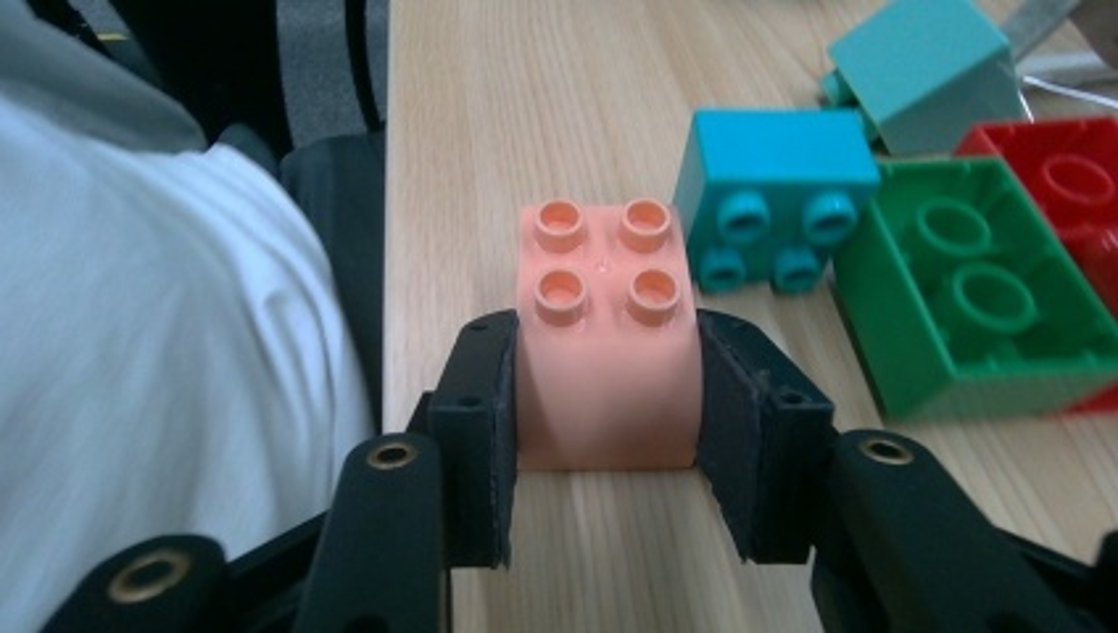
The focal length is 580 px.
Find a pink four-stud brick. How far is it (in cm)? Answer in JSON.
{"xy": [607, 328], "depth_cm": 8.4}
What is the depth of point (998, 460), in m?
0.106
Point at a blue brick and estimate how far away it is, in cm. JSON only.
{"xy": [776, 185], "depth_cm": 10.1}
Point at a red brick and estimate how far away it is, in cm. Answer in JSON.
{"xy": [1074, 172], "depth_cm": 11.7}
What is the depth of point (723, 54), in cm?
17.2
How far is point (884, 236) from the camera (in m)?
0.102
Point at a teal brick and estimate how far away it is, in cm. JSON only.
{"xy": [932, 64], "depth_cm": 13.2}
